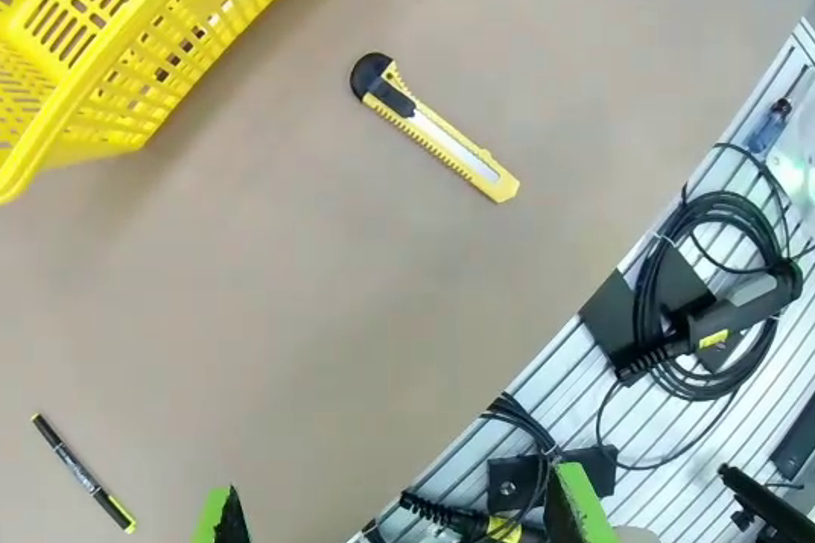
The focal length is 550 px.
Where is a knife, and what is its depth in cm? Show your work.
Pixel: (432, 130)
Edge pixels: (356, 61), (504, 202)
Apparent size = sqrt((504 - 356)^2 + (202 - 61)^2) = 204 px
Actual size ≈ 14.5 cm
Depth = focal length * actual size / apparent size = 550 * 14.5 / 204 = 39.1 cm
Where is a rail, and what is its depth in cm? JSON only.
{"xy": [580, 381], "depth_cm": 55.7}
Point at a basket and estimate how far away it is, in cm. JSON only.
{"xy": [29, 57], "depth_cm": 35.5}
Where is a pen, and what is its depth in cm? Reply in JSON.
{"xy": [82, 473], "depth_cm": 43.1}
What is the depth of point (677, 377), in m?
0.538
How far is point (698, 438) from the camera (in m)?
0.566
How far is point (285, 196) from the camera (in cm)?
38.8
